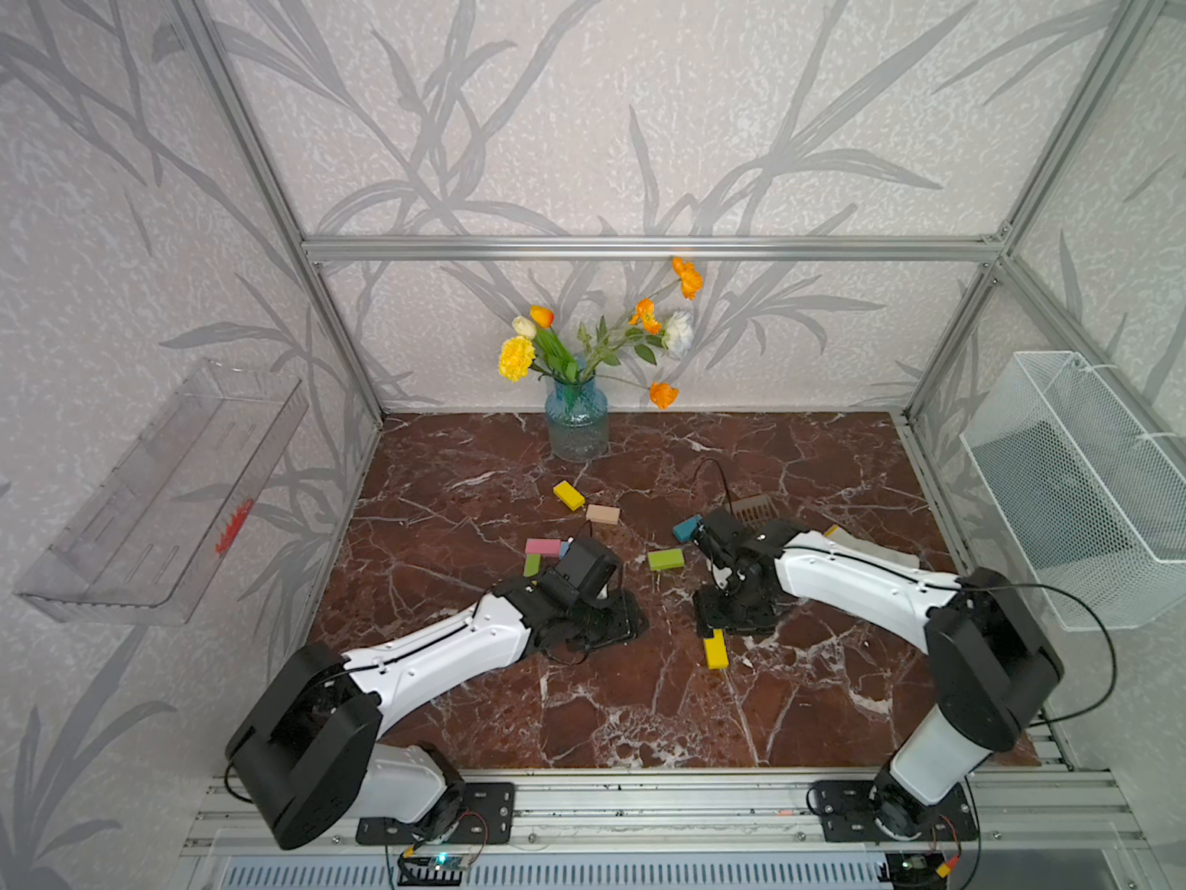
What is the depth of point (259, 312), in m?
0.887
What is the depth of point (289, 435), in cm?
76.9
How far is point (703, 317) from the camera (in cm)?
110.7
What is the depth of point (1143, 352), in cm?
73.9
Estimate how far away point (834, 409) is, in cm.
126.8
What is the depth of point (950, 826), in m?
0.736
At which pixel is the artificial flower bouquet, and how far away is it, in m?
(529, 350), 0.924 m
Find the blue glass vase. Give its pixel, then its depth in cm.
(577, 415), 105.9 cm
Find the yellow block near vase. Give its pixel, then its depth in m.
(565, 491), 1.092 m
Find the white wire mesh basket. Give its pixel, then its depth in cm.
(1132, 552), 60.9 cm
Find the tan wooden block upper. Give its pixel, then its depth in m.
(598, 514), 1.059 m
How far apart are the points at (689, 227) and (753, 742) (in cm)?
82.2
